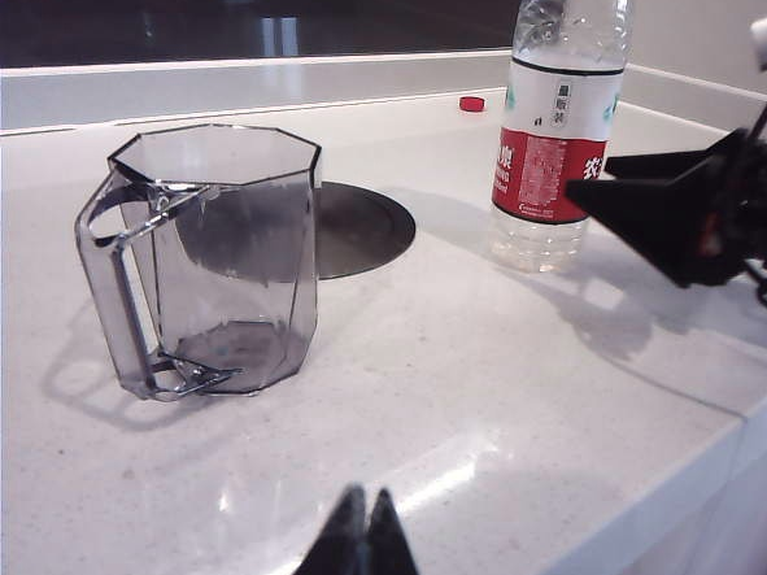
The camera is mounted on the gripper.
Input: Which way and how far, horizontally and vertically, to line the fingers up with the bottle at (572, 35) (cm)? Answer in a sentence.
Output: Aligning the claw with the bottle in the end effector's frame takes 8.6 cm right and 3.7 cm up.
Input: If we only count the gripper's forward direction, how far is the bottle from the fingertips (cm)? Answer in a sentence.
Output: Looking down the gripper's axis, the fingertips are behind the bottle by 28.1 cm.
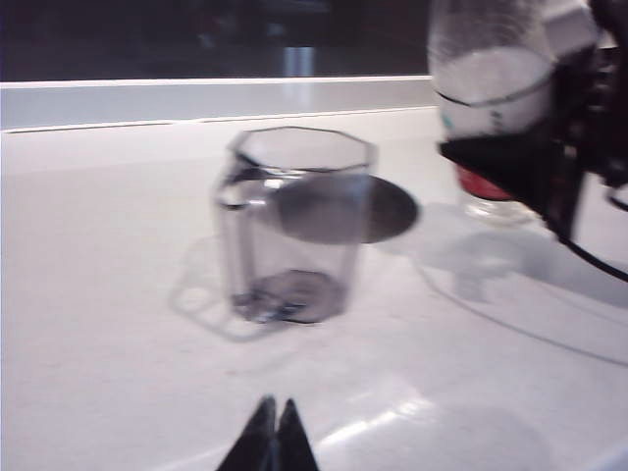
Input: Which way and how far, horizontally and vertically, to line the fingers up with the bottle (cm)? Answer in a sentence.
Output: Aligning the claw with the bottle in the end effector's frame takes 12.0 cm right and 2.1 cm up.
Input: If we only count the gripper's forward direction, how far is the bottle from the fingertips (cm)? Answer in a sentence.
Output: Looking down the gripper's axis, the fingertips are behind the bottle by 21.0 cm.
